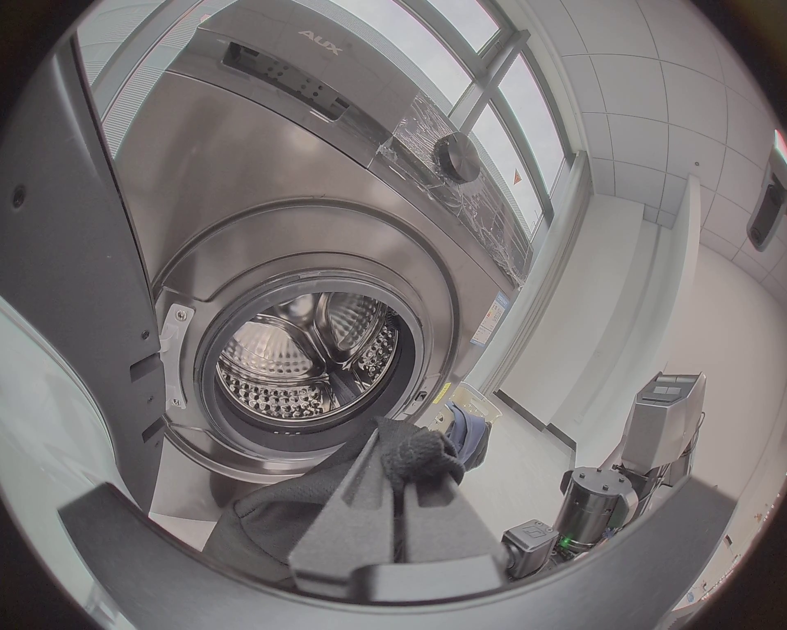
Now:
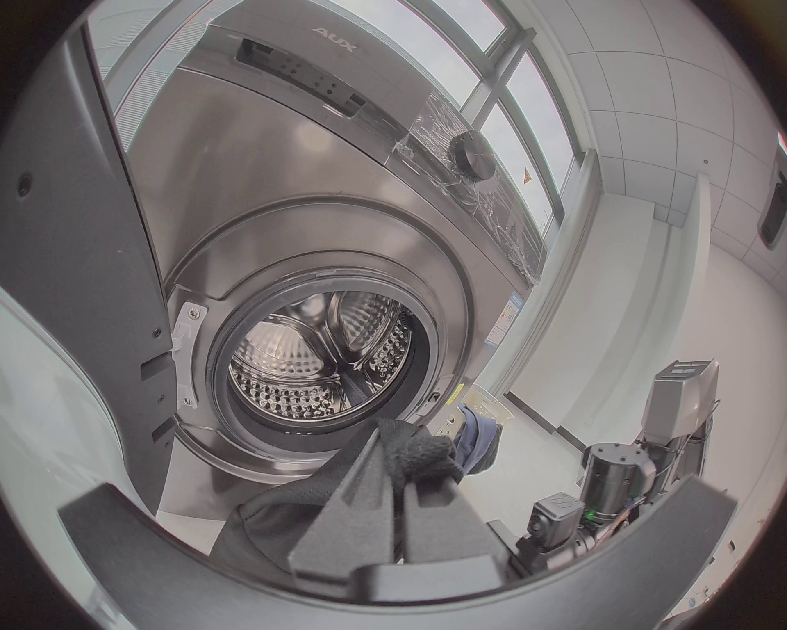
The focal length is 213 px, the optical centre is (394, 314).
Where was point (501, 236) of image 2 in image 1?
[485, 237]
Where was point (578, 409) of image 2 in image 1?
[567, 407]
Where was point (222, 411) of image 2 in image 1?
[211, 411]
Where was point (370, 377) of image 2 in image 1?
[359, 377]
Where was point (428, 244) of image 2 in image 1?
[413, 245]
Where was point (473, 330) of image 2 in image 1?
[458, 330]
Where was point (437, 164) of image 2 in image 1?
[421, 166]
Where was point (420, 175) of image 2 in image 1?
[404, 178]
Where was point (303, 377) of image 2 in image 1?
[292, 377]
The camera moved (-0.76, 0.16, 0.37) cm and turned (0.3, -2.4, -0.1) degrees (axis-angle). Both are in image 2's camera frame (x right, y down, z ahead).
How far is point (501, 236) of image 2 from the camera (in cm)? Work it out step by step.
Match in image 1: (485, 237)
Lens distortion: too large to triangulate
Depth ~ 26.6 cm
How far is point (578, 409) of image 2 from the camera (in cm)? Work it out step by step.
Match in image 1: (567, 407)
Lens distortion: too large to triangulate
Depth ~ 170.2 cm
